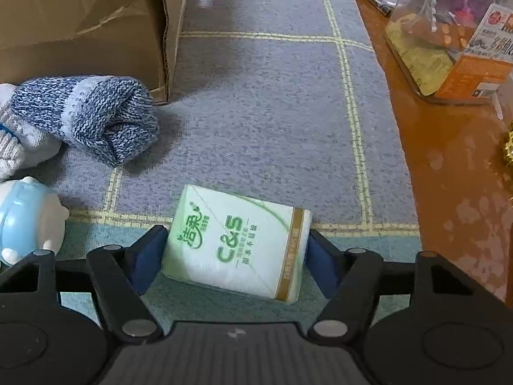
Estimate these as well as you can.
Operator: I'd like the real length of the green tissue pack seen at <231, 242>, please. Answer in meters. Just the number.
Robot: 0.052
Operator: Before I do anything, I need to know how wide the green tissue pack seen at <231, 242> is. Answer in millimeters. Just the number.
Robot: 37
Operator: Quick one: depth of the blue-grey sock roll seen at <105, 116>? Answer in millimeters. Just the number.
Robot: 136
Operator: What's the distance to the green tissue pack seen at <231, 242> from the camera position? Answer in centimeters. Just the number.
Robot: 11.9
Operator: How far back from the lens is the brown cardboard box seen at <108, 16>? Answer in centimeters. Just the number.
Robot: 12.9
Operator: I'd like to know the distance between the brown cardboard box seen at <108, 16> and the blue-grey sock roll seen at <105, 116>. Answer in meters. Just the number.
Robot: 0.047
